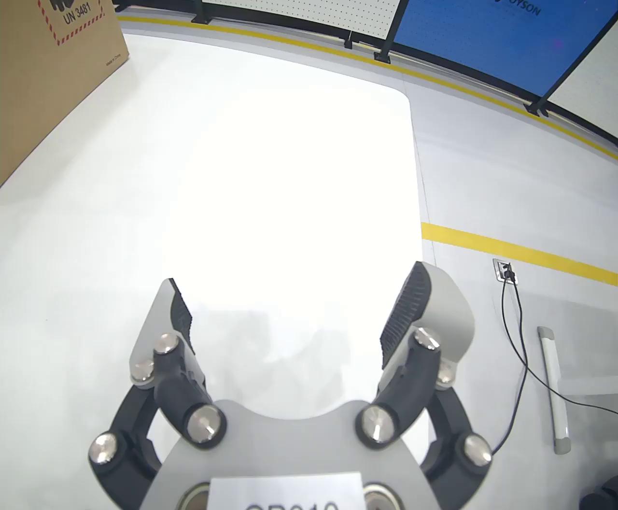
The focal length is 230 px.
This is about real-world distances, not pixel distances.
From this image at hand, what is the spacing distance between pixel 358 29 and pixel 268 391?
98.26 inches

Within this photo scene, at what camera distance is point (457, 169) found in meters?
1.379

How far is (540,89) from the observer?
1850mm

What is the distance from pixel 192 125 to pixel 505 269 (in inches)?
56.74

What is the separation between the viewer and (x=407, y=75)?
1.787m

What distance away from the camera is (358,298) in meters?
0.220

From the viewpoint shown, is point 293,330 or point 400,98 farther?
point 400,98

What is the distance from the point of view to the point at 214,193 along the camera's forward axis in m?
0.248

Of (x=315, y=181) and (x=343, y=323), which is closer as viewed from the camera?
(x=343, y=323)

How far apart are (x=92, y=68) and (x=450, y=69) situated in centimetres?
262.4

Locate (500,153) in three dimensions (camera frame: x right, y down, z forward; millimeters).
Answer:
(1356, -714, 1536)

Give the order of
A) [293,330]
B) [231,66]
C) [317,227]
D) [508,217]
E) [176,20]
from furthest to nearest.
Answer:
1. [176,20]
2. [508,217]
3. [231,66]
4. [317,227]
5. [293,330]

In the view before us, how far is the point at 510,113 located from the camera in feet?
5.955

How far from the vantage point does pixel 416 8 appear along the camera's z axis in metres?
1.547

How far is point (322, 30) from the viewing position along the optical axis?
5.809 feet

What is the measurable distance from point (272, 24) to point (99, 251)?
2436 millimetres

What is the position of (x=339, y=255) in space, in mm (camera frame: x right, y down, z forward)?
(35, 1, 237)
